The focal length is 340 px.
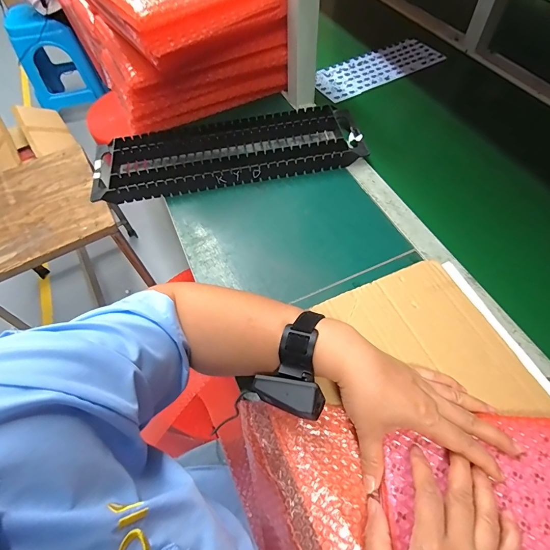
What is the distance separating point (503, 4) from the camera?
700 mm

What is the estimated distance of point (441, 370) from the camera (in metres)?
0.387

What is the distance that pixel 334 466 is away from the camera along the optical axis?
33.8 centimetres

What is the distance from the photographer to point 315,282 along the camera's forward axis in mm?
471

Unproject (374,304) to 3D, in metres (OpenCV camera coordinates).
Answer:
(0.127, 0.038, 0.435)

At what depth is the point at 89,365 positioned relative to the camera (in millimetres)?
246

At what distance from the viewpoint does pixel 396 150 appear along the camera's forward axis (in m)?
0.887

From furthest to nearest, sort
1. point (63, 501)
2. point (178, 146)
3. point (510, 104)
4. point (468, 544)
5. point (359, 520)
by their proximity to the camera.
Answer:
point (510, 104)
point (178, 146)
point (359, 520)
point (468, 544)
point (63, 501)

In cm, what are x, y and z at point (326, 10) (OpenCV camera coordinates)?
(26.9, -137.8, 177.3)

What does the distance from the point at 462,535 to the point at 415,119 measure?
0.844m

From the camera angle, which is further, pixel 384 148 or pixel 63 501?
pixel 384 148

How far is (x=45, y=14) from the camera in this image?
5.384ft

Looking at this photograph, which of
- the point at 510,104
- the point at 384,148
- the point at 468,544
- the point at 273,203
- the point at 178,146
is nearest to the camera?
the point at 468,544

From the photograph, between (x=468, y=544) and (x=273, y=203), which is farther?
(x=273, y=203)

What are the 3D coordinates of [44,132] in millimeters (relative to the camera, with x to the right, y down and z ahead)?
(-991, -611, 1461)

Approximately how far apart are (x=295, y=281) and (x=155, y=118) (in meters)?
0.421

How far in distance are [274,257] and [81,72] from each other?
6.999 ft

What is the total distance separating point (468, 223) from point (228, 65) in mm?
675

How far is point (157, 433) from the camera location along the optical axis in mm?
803

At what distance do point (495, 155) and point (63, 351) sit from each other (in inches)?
36.13

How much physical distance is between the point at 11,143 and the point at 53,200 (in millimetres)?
726

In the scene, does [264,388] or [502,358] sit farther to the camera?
[502,358]

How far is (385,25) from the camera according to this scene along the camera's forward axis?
178.8cm
